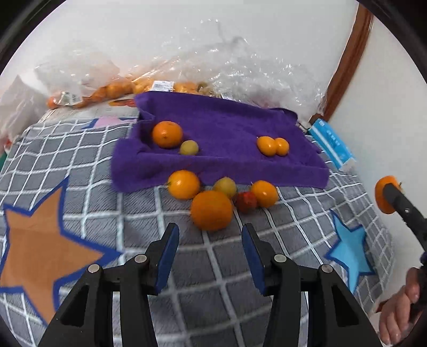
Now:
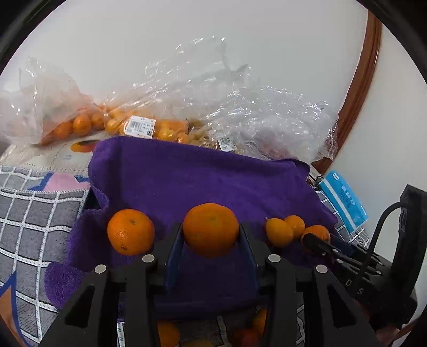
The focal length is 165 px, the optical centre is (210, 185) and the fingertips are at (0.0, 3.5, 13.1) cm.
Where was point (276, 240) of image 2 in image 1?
[266, 151]
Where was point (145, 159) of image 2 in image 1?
[170, 104]
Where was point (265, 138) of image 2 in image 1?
[256, 91]
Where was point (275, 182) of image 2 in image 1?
[266, 121]
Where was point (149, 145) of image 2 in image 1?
[173, 95]
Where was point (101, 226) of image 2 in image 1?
[147, 132]
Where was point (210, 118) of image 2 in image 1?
[214, 80]
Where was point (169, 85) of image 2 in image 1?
[181, 57]
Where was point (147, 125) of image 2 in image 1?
[167, 85]
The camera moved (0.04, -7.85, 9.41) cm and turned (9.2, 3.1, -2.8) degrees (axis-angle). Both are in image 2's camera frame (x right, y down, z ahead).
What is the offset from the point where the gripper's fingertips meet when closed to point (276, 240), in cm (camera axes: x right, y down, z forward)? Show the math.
In image 1: (266, 151)
Lens distortion: too large to triangulate
Depth by eye ~ 17.4 cm
Right of the camera ~ 7.7 cm
Down from the camera ~ 6.5 cm
From the fingertips = (right, down, depth) - fingertips = (7.7, 6.5, 17.4) - (0.0, 3.5, 13.1) = (7.7, 3.0, 4.3) cm
Between the fingers? no
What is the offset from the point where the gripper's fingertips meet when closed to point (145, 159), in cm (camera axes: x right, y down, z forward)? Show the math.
In image 1: (170, 104)
Lens distortion: too large to triangulate
Depth by eye ~ 20.4 cm
Right of the camera ~ -8.7 cm
Down from the camera ~ -3.4 cm
From the fingertips = (right, down, depth) - fingertips = (-8.7, -3.4, 20.4) - (0.0, 3.5, 13.1) = (-8.7, -6.9, 7.3) cm
Between the fingers? no
